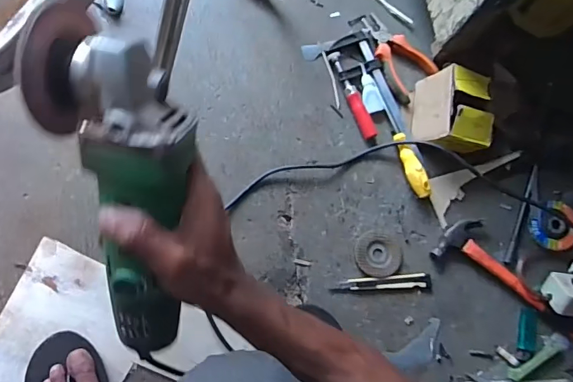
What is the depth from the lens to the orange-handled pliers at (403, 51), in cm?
72.7
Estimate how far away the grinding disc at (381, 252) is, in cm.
69.2
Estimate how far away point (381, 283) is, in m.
0.670
